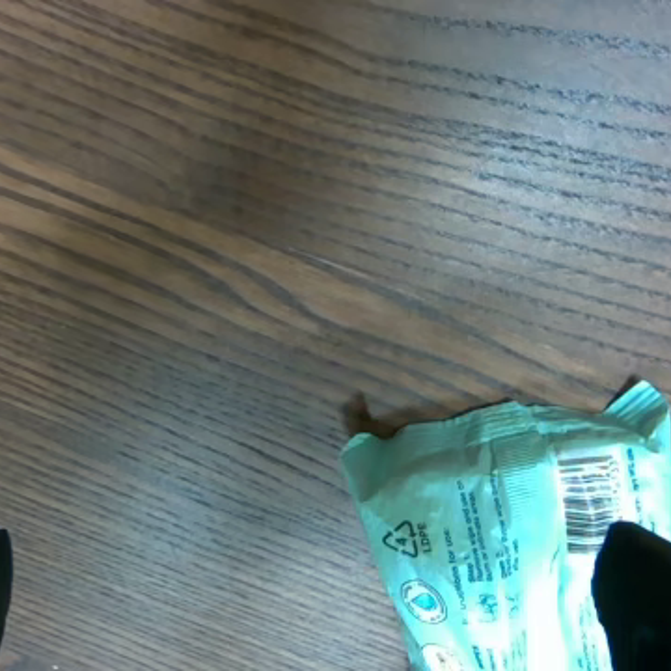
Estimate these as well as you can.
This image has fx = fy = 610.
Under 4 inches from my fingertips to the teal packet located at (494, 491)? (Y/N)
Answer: Y.
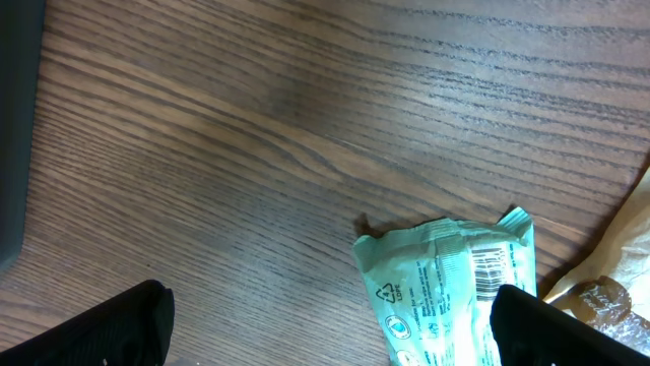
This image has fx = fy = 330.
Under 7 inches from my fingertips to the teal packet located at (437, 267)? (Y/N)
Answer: Y.
